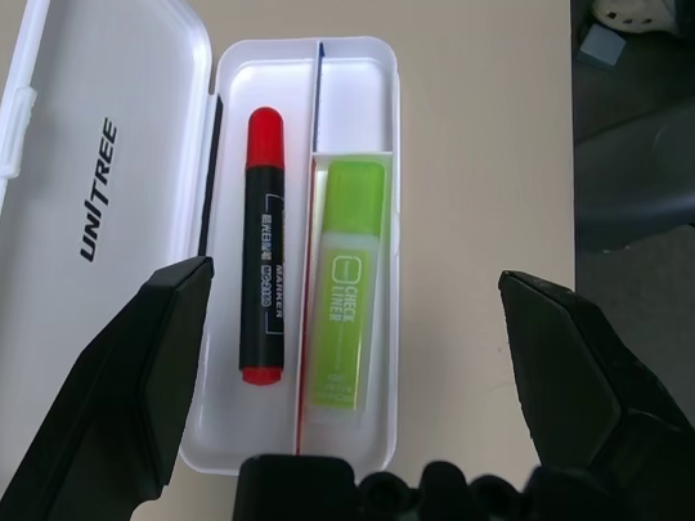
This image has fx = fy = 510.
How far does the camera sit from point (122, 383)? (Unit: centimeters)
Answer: 7.6
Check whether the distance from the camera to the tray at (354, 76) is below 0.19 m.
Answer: nope
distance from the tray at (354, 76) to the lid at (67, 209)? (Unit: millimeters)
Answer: 145
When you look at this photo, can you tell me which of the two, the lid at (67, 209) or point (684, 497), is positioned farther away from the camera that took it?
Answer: lid at (67, 209)
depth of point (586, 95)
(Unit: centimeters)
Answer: 107.7
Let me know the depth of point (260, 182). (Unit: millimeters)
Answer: 221
